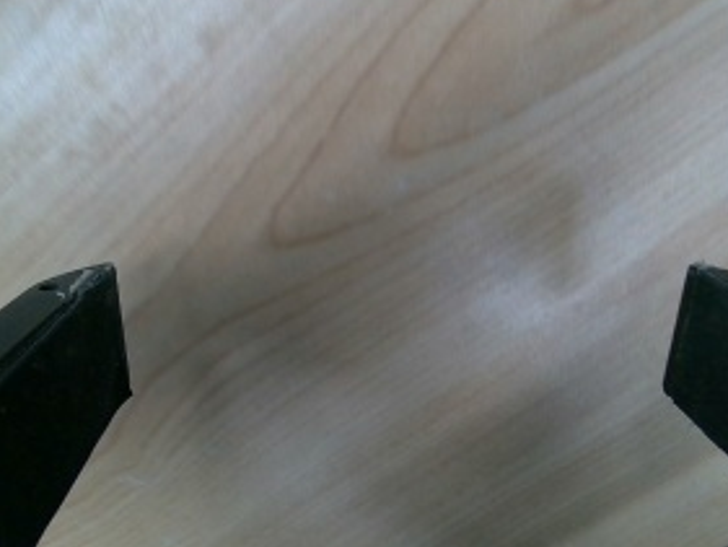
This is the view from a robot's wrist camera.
Find the depth of pixel 141,314.
Options: 16.7 centimeters | 25.4 centimeters | 11.0 centimeters | 7.2 centimeters
11.0 centimeters
Could you work out the distance between pixel 141,314 and pixel 553,34?
Options: 5.0 centimeters | 2.7 centimeters | 9.2 centimeters | 1.4 centimeters
9.2 centimeters
Range to pixel 37,92?
Options: 9.5 centimeters | 2.2 centimeters | 4.6 centimeters | 1.1 centimeters
9.5 centimeters
From this vantage point, how far off is pixel 553,34?
Options: 4.9 centimeters | 9.8 centimeters
9.8 centimeters
Give me the direct distance from pixel 164,252 to pixel 47,392.
Options: 0.9 centimeters | 4.2 centimeters | 2.0 centimeters
4.2 centimeters
